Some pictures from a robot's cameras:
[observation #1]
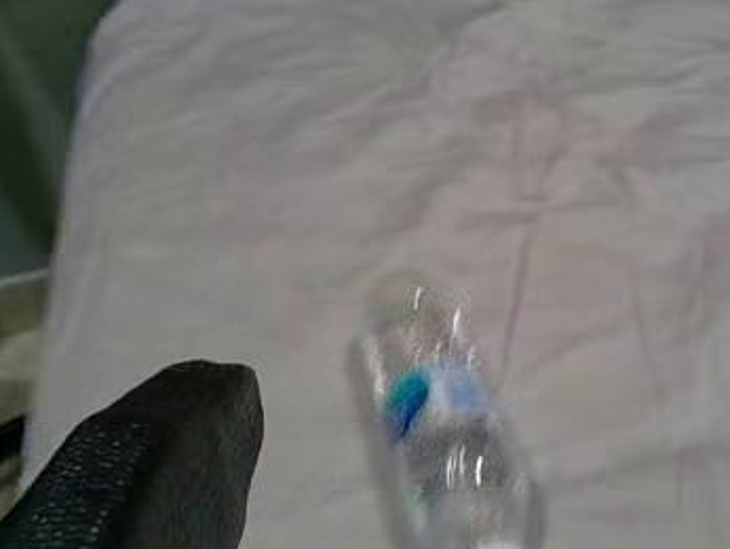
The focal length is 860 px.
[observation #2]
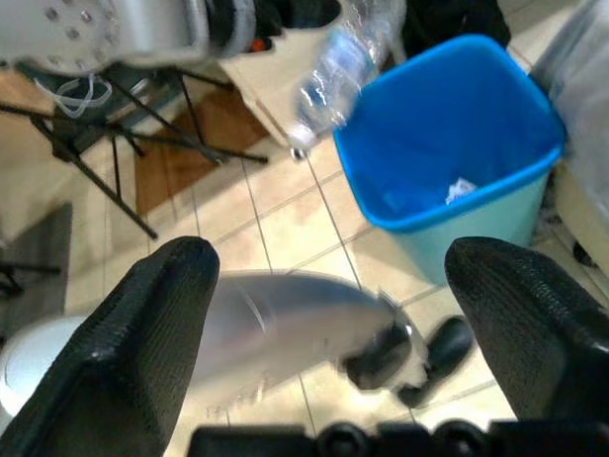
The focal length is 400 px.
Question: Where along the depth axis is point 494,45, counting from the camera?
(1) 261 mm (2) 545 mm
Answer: 2

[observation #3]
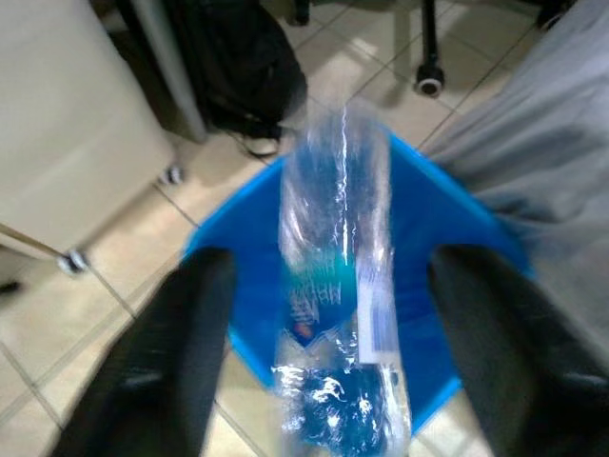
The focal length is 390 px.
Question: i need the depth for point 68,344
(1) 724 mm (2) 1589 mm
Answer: 1

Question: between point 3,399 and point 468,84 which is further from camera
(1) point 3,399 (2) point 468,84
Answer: 2

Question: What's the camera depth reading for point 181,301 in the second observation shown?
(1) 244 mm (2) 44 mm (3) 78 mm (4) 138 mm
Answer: 3

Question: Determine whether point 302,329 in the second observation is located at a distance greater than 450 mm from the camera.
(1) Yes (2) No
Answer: 2

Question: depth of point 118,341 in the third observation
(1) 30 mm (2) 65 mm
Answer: 2

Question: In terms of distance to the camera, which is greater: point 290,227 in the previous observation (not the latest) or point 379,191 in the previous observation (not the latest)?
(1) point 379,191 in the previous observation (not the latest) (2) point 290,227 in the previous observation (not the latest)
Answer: 2

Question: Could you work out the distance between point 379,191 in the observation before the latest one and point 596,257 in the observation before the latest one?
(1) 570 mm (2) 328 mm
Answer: 2

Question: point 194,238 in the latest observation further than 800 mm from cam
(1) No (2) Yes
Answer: 1

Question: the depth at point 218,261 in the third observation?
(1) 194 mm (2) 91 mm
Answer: 2

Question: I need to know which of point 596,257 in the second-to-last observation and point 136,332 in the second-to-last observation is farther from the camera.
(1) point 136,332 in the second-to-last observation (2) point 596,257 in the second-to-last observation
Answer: 2

